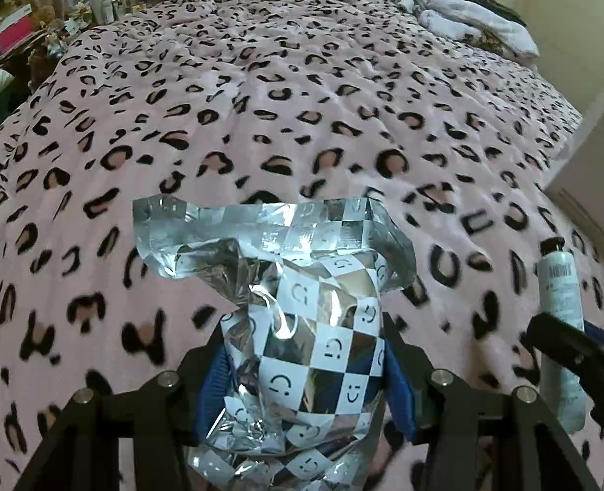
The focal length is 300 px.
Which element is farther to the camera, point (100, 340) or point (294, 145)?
point (294, 145)

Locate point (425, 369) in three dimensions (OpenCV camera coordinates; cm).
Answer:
(3.7, 3.8, 8.0)

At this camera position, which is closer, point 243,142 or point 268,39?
point 243,142

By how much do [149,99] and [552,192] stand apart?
0.539 m

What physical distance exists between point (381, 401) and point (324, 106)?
1.070 feet

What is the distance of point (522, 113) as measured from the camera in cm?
42.0

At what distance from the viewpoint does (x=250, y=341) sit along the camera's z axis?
87 millimetres

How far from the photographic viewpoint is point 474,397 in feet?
0.209

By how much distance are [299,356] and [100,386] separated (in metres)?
0.165

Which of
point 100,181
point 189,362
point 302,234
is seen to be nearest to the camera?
point 189,362

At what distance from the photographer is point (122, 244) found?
0.208 meters

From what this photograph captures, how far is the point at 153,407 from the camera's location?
6.2cm

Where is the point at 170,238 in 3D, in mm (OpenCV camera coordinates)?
(-47, -3, 100)

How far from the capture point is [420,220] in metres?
0.247

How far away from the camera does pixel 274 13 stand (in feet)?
2.054

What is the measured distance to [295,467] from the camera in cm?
8.0

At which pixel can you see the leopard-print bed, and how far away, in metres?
(265,110), 0.323 metres

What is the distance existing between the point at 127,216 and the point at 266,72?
290mm
